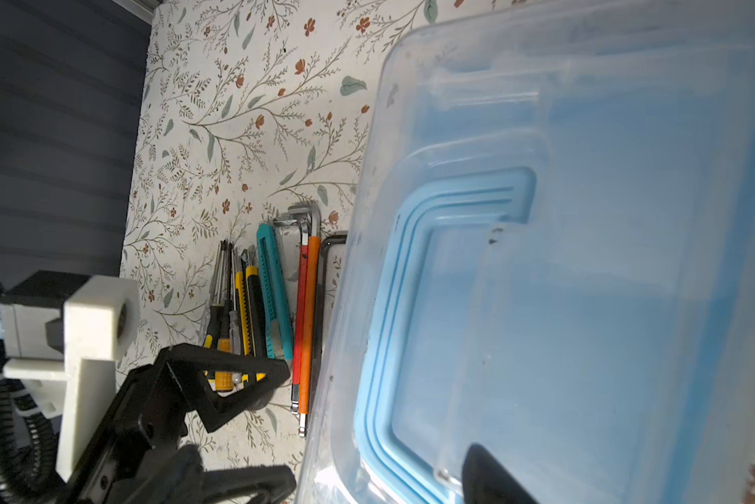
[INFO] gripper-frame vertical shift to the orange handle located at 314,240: Down by 0.04 m
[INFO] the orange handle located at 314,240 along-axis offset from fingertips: 0.25 m
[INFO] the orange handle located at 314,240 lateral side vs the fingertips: Left
